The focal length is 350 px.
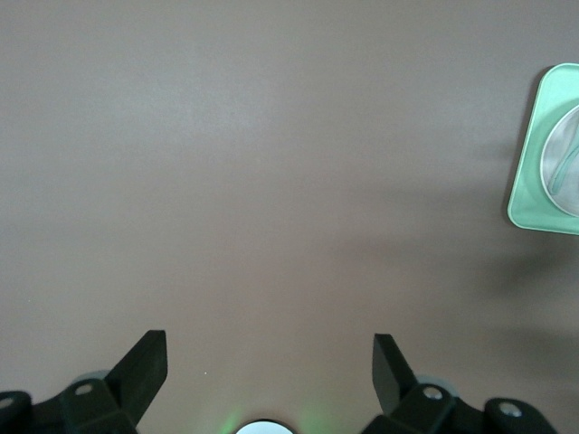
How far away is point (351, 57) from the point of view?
533 mm

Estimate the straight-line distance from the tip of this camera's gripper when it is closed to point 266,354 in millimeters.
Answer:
518

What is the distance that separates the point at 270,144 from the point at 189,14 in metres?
0.229

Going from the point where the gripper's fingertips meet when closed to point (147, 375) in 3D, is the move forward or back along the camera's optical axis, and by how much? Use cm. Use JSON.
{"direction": "back", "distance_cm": 3.0}

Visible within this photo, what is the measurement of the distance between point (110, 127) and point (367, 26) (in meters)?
0.435

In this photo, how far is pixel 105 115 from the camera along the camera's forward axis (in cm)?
56.5

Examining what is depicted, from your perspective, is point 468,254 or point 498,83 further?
point 468,254

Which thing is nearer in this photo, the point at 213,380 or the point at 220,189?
the point at 220,189

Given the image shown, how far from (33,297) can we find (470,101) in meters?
0.826

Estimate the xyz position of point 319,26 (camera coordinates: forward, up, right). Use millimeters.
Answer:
(525, 293, 41)

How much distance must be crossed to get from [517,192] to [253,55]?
1.548 ft

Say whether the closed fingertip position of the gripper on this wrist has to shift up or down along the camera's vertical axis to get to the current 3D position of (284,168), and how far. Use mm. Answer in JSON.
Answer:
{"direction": "up", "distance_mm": 147}

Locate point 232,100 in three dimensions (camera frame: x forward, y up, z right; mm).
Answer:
(552, 190, -94)

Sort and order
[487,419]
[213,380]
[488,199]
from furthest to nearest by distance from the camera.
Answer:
1. [213,380]
2. [488,199]
3. [487,419]

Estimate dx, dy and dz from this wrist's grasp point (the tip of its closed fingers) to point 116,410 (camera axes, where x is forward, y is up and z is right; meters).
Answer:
(-0.067, 0.009, -0.039)

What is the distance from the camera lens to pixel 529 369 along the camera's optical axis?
0.630 metres

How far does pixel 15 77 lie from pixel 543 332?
98.6 cm

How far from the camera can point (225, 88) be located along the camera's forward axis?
0.549 m

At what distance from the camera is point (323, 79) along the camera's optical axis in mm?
541

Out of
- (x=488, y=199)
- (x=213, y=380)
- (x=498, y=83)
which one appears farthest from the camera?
(x=213, y=380)

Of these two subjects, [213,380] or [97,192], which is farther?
[213,380]

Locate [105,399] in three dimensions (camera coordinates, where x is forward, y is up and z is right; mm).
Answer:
(105, -54, -57)

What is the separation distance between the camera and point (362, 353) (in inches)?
25.01

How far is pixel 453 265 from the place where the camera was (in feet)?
1.950

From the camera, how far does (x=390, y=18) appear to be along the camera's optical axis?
0.519 metres

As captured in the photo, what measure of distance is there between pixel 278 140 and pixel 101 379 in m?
0.484

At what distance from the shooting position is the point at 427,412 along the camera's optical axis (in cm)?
9.8
